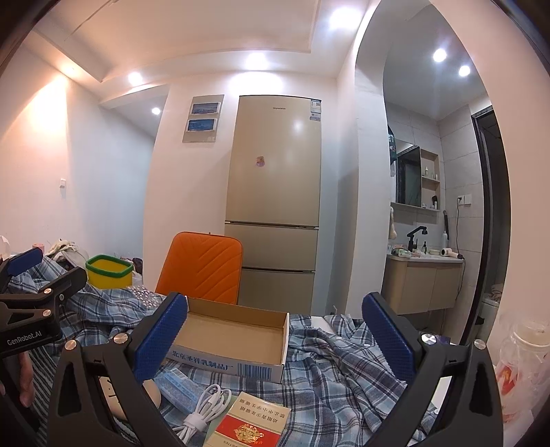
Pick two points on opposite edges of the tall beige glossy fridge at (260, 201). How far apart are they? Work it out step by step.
True size ≈ 50.8 cm
Edges: (227, 199), (318, 206)
Size in pixels = sqrt((318 - 227)^2 + (206 - 199)^2) = 91 px
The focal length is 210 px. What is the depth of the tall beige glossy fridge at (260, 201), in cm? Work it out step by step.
Depth = focal length * true size / size in pixels = 210 * 50.8 / 91 = 117.2 cm
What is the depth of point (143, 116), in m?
2.312
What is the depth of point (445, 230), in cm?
159.6
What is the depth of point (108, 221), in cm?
240.3
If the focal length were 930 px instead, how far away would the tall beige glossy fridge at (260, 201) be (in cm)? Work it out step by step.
Depth = focal length * true size / size in pixels = 930 * 50.8 / 91 = 519.2 cm
